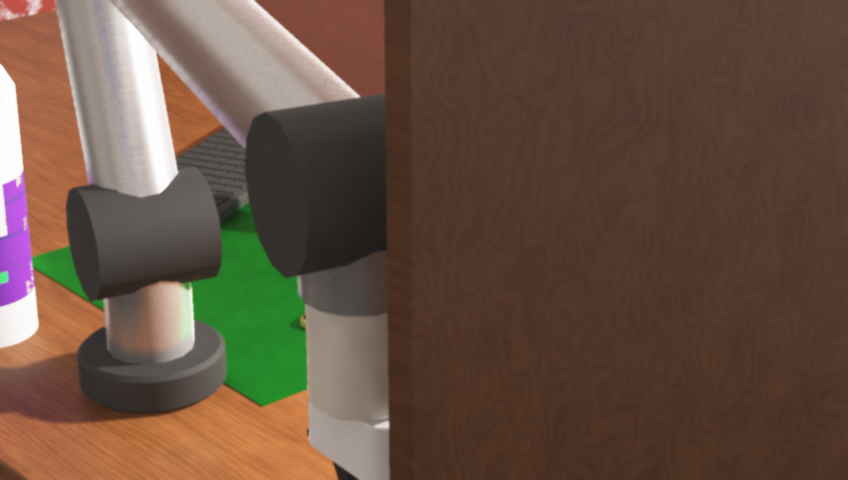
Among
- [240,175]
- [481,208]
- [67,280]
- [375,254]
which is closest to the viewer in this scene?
[481,208]

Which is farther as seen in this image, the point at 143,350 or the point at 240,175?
the point at 240,175

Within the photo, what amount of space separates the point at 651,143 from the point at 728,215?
0.335ft

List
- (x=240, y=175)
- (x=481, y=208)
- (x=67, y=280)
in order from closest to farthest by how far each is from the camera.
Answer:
(x=481, y=208) < (x=67, y=280) < (x=240, y=175)

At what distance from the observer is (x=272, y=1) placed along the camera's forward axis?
4.029 metres

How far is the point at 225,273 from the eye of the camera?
1.723 metres

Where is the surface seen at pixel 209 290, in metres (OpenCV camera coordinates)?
(-0.208, 0.049, 1.686)

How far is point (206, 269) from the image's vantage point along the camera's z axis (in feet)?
4.760

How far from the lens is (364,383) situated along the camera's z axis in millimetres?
1029

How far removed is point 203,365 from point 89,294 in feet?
0.368

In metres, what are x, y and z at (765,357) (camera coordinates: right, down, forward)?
(0.228, 0.078, 1.160)

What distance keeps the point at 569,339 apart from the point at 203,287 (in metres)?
0.745

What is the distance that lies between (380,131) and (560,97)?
106mm

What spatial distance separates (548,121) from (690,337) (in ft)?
0.724

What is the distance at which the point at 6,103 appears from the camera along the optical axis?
1509 mm

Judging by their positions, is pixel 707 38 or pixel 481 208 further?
pixel 707 38

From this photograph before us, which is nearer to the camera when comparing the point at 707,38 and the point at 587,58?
the point at 587,58

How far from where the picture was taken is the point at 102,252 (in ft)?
4.584

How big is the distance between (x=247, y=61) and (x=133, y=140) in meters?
0.357

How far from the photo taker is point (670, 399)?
1.099 m

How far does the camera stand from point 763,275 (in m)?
1.129

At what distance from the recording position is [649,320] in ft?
3.473

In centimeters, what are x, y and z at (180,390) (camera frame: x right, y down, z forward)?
(-20.4, 12.6, 145.5)
